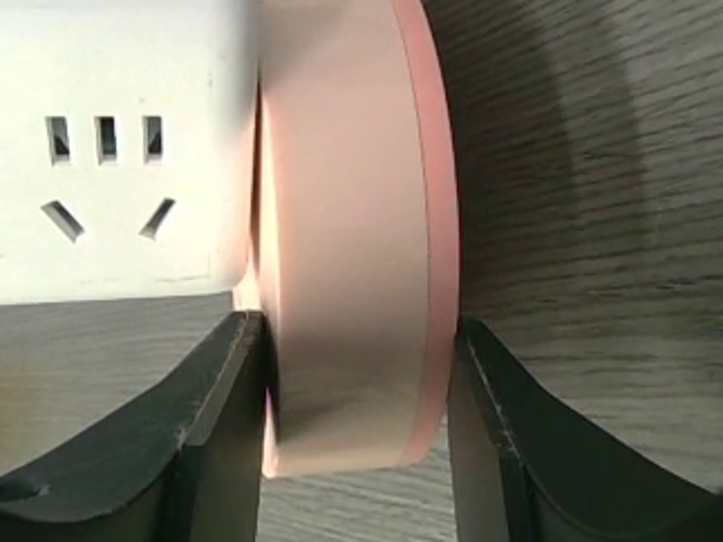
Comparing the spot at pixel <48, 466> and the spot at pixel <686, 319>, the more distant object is the spot at pixel <686, 319>.
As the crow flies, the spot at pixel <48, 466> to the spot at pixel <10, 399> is 45.7cm.
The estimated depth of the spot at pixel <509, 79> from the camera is 16.9cm.
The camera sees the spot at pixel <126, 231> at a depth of 13.0cm.
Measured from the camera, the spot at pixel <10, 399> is 50.5cm away.
